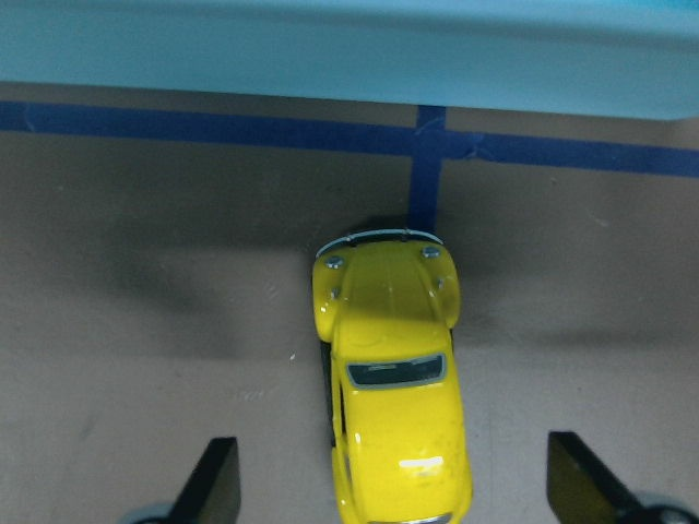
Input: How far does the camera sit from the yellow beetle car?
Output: 6.2 inches.
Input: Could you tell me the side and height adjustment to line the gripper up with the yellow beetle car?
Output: 0.0 inches left, 1.9 inches up.
